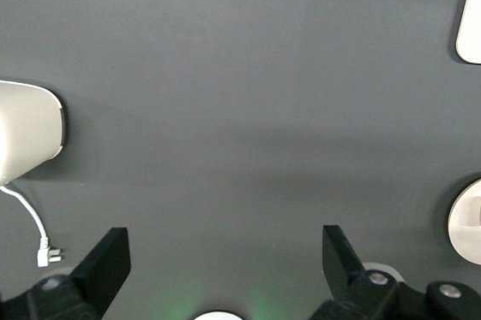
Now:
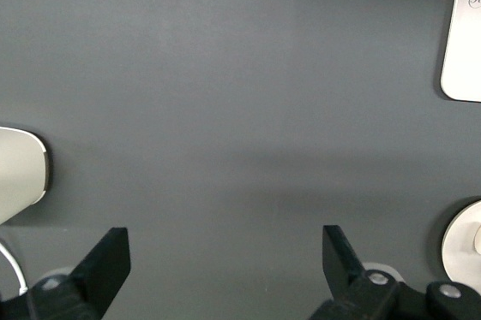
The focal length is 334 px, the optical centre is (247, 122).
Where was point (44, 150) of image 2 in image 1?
[60, 106]
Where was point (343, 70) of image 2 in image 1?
[357, 30]
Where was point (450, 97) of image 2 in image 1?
[465, 61]
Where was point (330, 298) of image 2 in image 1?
on the gripper
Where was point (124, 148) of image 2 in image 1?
[138, 106]
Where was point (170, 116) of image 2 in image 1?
[182, 75]
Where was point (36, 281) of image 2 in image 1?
[55, 232]
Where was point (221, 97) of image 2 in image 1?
[234, 56]
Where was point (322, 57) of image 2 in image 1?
[337, 17]
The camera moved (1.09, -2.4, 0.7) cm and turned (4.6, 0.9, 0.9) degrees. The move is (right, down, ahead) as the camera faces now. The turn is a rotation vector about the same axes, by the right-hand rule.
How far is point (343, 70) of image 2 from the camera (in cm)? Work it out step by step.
In image 1: (357, 30)
Lens distortion: small
With the camera's turn undone = (357, 30) rotated by (-4.6, -0.9, -0.9) degrees = (348, 57)
Parallax in y = 57 − 70 = -13 px
Pixels from centre = 57 − 122 = -65 px
Depth = (focal length × move down − pixels from centre × move ahead) / parallax = (334 × (-2.4) − (-65) × 0.7) / (-13) = (-801.6 − (-45.5)) / (-13) = -756.1 / (-13) = 58.2 cm
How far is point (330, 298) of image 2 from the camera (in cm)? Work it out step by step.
In image 1: it moves with the camera, so can't triangulate
Estimated depth ≈ 64.3 cm
